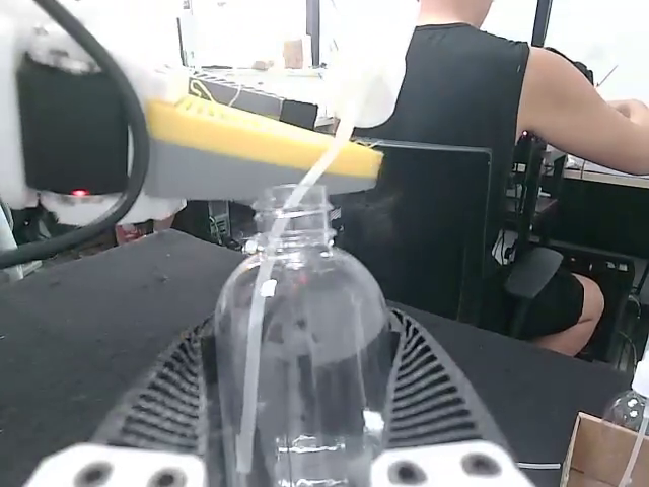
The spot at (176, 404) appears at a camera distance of 4 inches.
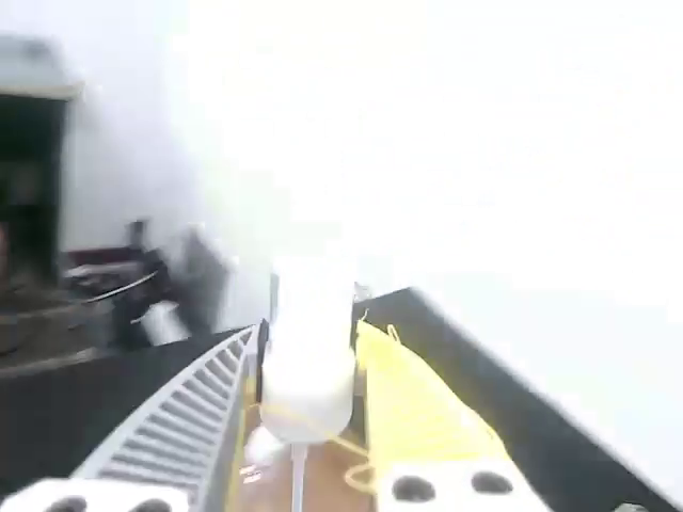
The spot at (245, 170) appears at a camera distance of 49 inches.
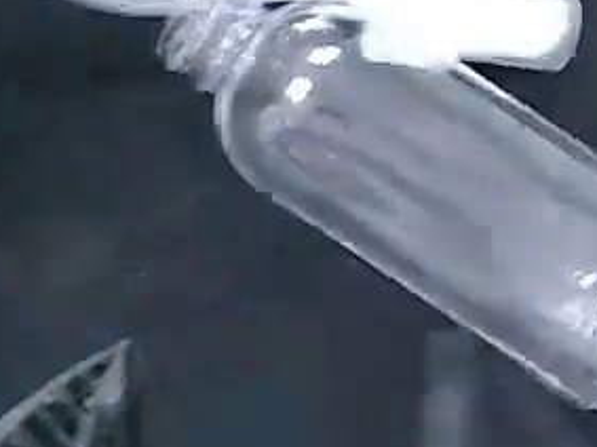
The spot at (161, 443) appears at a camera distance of 7 inches.
